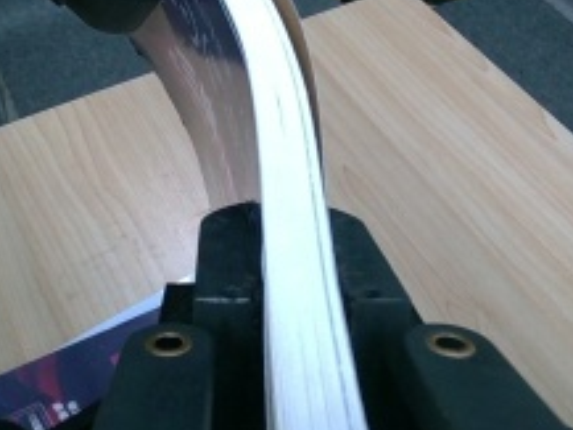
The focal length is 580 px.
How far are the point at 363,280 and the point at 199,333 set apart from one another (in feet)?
0.080

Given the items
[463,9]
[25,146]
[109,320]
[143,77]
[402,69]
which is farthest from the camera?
[463,9]

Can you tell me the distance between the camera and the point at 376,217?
0.418 meters

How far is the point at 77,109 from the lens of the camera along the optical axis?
0.448m

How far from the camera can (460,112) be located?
18.98 inches

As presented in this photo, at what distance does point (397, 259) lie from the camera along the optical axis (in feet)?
1.313

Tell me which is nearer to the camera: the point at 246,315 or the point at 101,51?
the point at 246,315

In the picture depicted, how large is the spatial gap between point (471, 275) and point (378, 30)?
250 millimetres

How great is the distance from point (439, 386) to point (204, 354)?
2.6cm

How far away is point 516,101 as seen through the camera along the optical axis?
49.5cm

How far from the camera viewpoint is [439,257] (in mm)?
405

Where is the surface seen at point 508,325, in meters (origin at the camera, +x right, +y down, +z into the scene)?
(0.140, 0.071, 0.381)

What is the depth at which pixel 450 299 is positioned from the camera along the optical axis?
15.26 inches

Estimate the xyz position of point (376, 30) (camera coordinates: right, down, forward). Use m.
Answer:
(0.080, -0.168, 0.530)

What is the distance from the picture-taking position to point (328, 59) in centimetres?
50.5

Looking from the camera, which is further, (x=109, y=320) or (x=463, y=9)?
(x=463, y=9)

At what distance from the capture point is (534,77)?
1.400 meters

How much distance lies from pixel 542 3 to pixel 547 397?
146.6 centimetres

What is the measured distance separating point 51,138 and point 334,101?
0.228 m

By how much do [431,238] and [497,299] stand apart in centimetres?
5.8

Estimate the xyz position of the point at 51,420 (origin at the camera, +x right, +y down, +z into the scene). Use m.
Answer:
(-0.126, 0.110, 0.294)

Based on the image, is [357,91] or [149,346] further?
[357,91]

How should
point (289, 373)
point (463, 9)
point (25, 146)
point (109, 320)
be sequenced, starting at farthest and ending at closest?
1. point (463, 9)
2. point (25, 146)
3. point (109, 320)
4. point (289, 373)
